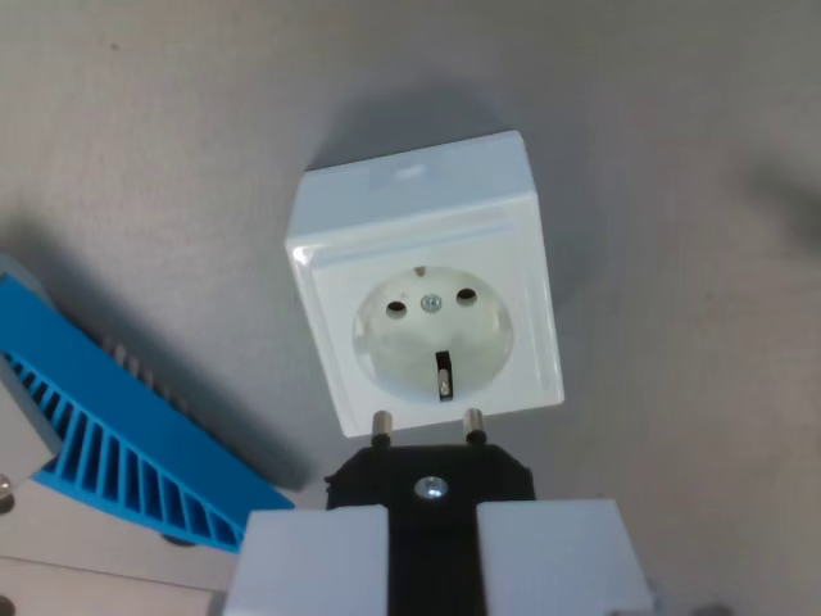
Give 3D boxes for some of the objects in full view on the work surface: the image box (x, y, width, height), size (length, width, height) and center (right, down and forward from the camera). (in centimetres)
white power socket: [286, 132, 277, 304]; [5.9, 5.9, 5.1]; [0.5, -0.8, 21.2] cm

